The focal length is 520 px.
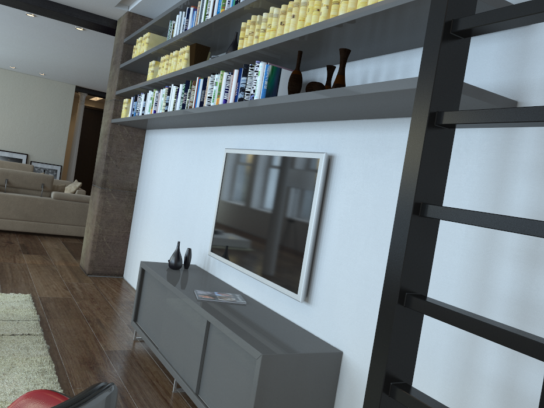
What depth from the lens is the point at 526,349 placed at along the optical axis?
1175 millimetres

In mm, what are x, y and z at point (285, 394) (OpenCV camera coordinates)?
(63, 866, 2367)

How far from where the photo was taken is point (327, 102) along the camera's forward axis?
2271mm

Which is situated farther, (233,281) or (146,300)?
(146,300)

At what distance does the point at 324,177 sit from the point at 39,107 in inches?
453

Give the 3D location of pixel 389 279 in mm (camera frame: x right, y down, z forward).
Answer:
(349, 224, 1541)

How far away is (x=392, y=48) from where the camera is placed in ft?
7.83

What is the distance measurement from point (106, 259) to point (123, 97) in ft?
6.08

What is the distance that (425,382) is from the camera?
205 cm

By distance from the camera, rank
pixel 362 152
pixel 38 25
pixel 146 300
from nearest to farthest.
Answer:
1. pixel 362 152
2. pixel 146 300
3. pixel 38 25

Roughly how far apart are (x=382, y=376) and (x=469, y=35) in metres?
1.02

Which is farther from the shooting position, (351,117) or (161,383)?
(161,383)

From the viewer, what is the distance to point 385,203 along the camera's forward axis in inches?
93.4

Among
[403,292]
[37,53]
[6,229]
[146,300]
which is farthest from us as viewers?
[37,53]

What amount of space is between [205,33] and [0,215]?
214 inches

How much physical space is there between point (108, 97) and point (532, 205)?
529 cm

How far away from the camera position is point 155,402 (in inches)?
118

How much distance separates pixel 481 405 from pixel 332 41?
1.66 metres

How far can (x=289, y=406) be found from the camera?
2.39 metres

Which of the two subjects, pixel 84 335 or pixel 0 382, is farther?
pixel 84 335

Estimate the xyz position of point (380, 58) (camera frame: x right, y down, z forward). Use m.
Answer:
(0.53, -0.71, 2.53)

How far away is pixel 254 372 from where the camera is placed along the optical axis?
7.86 feet

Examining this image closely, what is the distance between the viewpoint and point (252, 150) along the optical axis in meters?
3.46
